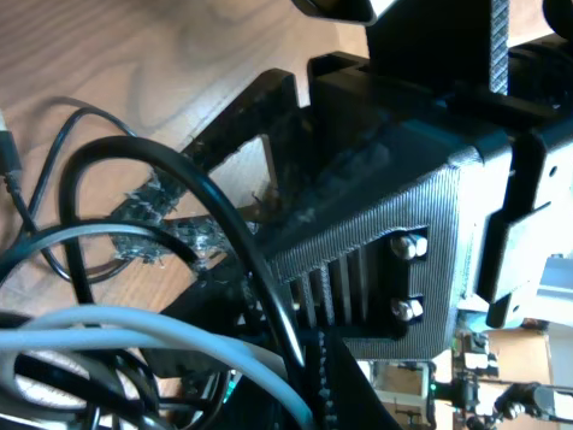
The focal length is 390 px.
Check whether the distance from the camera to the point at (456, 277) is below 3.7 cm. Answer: no
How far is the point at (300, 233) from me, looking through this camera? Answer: about 7.9 cm
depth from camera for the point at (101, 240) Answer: about 26.5 cm
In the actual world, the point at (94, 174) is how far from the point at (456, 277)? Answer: about 24.7 cm
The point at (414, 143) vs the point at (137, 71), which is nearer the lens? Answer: the point at (414, 143)
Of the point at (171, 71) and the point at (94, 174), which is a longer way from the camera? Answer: the point at (171, 71)
